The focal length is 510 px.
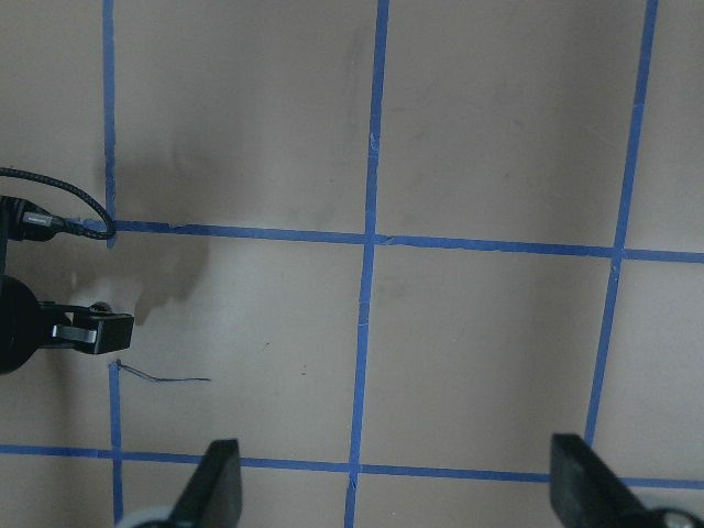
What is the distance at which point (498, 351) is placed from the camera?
50.7cm

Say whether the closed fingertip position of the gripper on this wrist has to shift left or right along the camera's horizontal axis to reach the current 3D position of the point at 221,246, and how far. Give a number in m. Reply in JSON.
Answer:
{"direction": "left", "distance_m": 0.138}

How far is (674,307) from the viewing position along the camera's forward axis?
1.635 ft

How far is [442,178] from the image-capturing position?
18.78 inches

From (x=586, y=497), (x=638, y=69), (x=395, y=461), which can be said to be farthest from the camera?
(x=395, y=461)

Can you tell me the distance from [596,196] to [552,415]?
22.2cm

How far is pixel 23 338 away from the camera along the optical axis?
0.356 meters

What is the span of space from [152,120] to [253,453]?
13.47 inches

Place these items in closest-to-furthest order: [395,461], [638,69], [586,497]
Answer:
[586,497], [638,69], [395,461]

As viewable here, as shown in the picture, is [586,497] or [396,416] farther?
[396,416]

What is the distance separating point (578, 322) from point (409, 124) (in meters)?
0.252

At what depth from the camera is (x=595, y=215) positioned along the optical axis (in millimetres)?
483

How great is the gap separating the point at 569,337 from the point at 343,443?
250mm

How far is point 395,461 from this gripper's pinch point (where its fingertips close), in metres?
0.397

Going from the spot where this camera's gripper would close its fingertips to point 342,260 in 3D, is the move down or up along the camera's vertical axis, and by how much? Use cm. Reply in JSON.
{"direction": "up", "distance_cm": 6.1}

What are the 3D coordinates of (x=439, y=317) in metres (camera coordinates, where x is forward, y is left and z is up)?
(0.501, -0.083, -0.052)

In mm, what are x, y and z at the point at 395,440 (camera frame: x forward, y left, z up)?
(524, -42, -181)

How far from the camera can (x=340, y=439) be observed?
524 millimetres

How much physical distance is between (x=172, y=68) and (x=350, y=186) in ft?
0.628

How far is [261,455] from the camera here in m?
0.528

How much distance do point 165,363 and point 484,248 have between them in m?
0.333

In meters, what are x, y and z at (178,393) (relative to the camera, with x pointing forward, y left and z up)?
(0.516, 0.177, -0.130)

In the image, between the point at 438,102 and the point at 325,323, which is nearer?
the point at 438,102

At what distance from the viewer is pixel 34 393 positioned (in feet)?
1.694

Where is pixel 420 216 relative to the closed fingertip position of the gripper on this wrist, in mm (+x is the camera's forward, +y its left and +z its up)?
(323, -51, 103)

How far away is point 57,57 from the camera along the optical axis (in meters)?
0.459

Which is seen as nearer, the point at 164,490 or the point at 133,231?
the point at 133,231
